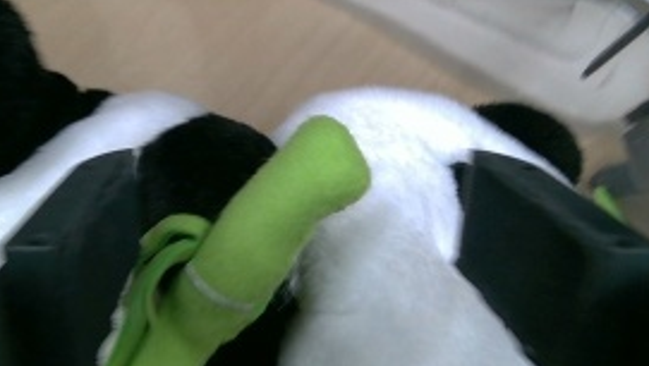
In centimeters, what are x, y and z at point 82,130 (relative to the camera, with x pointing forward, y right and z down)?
(13.2, -6.5, -1.4)

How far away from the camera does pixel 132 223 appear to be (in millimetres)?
86

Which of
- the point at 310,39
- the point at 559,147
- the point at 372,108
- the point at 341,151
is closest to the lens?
the point at 341,151

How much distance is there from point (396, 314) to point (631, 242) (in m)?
0.049

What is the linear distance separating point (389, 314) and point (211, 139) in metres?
0.056

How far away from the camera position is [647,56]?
0.492 feet

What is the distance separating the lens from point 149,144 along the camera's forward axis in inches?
4.59

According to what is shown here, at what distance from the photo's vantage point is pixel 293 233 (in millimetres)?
100

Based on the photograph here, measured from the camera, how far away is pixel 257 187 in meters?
0.100

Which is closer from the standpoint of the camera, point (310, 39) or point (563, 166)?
point (563, 166)

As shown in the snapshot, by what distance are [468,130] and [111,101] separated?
0.100m

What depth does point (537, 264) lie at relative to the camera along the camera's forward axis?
82 mm

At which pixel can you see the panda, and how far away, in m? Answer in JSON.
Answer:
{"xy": [384, 331], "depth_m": 0.110}

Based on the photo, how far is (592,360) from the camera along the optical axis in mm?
76

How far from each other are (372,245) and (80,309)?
63 mm

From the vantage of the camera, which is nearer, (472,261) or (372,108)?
(472,261)

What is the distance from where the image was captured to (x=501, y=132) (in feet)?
0.533

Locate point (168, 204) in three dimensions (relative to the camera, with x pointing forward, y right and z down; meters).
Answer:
(0.100, -0.031, 0.004)
